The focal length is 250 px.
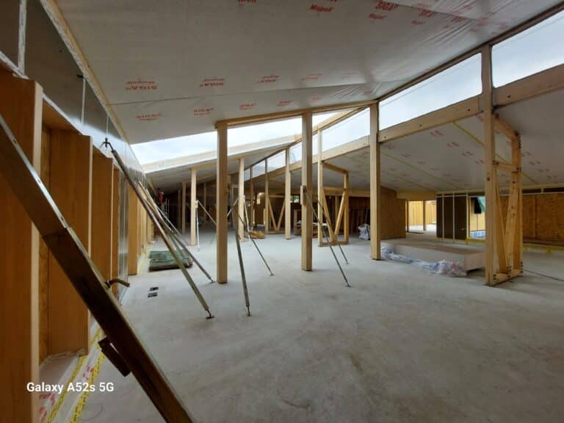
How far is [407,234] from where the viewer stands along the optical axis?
10.4 metres

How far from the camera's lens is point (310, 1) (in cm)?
171

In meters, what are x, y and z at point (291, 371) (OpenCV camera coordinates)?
(0.07, 1.06, 1.64)

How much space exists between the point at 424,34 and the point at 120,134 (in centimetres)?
371

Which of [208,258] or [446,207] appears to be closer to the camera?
[208,258]

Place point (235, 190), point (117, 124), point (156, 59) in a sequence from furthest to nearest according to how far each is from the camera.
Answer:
1. point (235, 190)
2. point (117, 124)
3. point (156, 59)

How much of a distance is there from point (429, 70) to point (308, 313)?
4.41m

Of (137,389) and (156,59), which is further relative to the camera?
(156,59)

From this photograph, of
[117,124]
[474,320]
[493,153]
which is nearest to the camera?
[474,320]

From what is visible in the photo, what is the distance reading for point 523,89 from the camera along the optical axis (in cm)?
318

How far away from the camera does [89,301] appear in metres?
0.67

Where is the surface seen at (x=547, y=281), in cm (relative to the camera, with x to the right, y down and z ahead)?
(405, 107, 376)

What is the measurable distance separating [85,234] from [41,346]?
0.70 metres

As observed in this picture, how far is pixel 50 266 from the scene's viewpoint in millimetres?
1595

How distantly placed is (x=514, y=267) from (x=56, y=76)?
20.0 feet

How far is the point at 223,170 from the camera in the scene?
3637 millimetres

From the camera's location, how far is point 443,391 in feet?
4.76

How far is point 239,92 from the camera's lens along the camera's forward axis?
2.91m

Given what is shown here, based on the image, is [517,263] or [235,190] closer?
[517,263]

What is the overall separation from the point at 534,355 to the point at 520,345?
14 cm

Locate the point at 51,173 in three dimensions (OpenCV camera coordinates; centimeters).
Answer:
(-148, -24, 158)

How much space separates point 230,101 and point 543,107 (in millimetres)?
4224

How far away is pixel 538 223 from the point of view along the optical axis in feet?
21.7
